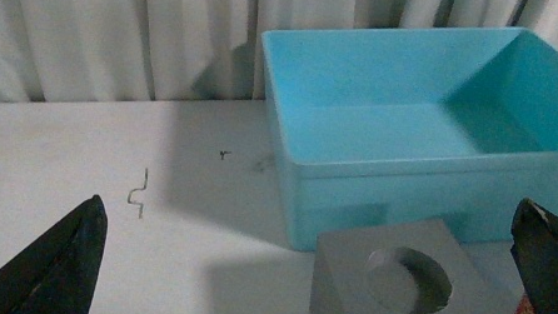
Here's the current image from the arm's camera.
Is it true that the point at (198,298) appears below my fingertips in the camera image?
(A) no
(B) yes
(B) yes

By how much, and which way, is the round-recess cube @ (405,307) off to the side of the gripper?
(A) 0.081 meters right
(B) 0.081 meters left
(A) 0.081 meters right

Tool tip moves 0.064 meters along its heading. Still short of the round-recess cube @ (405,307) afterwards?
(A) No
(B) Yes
(B) Yes

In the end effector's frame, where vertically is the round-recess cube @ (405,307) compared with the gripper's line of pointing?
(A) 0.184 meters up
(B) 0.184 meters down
(B) 0.184 meters down

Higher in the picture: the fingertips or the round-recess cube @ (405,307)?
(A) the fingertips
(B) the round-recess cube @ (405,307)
(A) the fingertips

